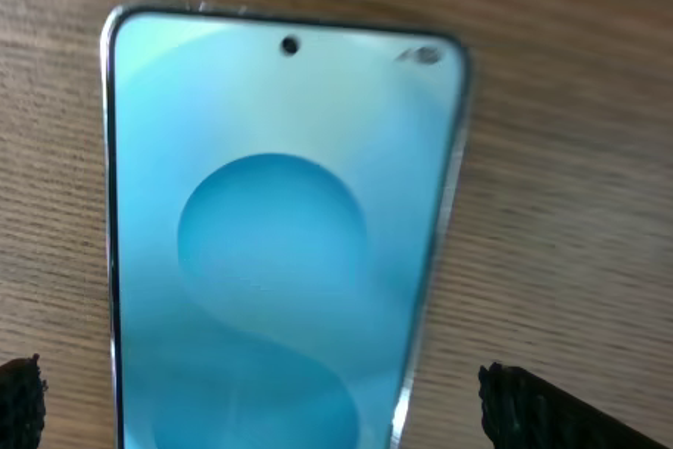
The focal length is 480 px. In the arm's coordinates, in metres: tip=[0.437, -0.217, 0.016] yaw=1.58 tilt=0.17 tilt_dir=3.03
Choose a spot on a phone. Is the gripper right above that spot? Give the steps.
Phone: pixel (280, 233)
Where the gripper would land: (267, 348)
Offset right in the picture ≈ 0.002 m
Offset up in the picture ≈ 0.027 m
Picture right, in the arm's axes = (cos(yaw), sin(yaw)) = (cos(1.58), sin(1.58)) = (-0.009, 1.000)
Picture up, in the arm's axes = (-sin(yaw), cos(yaw)) = (-1.000, -0.009)
Move = offset right × picture right + offset up × picture up = 0.002 × (-0.009, 1.000) + 0.027 × (-1.000, -0.009) = (-0.027, 0.002) m
New position = tip + move = (0.437, -0.217) + (-0.027, 0.002) = (0.410, -0.215) m
Length of the move = √((-0.027)² + 0.002²) = 0.027 m
Lined up (within 0.02 m)? 0.027 ≥ 0.02, so no
